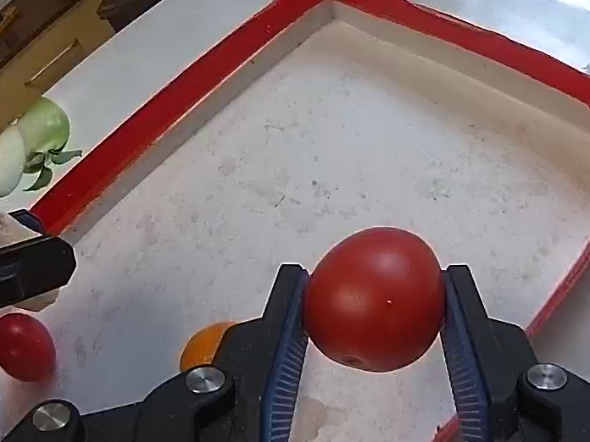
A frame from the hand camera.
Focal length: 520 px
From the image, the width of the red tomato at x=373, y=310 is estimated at 1.2 inches.
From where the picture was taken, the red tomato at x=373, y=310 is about 4.1 inches away.
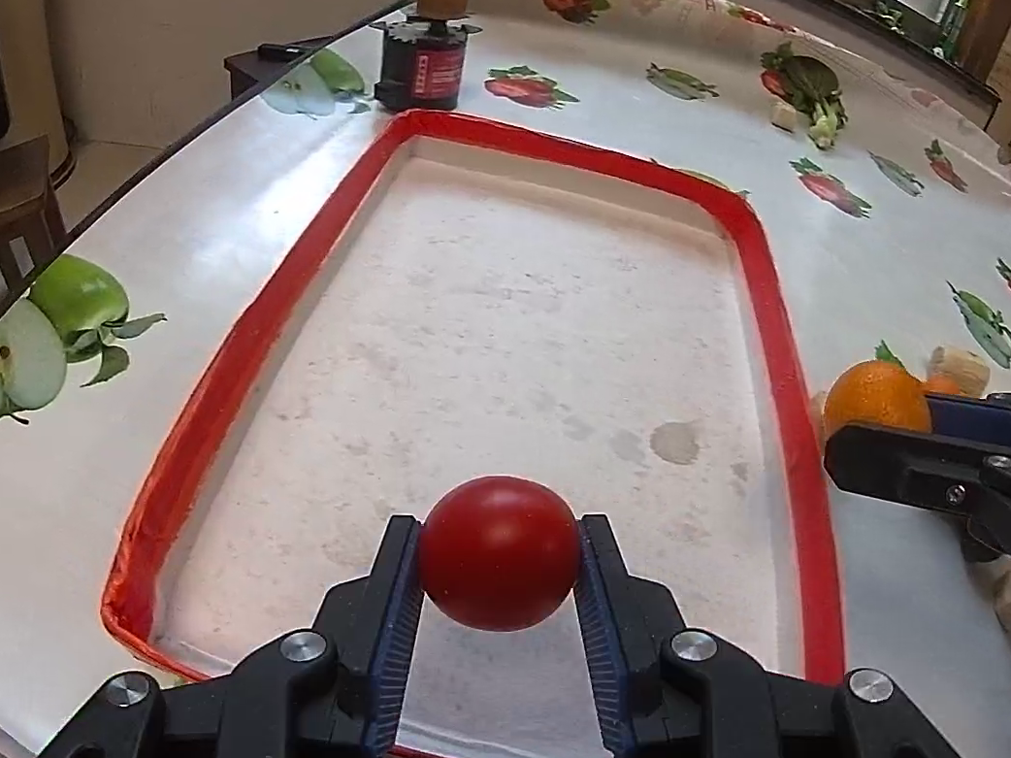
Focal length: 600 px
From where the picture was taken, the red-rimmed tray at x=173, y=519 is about 6.0 inches away.
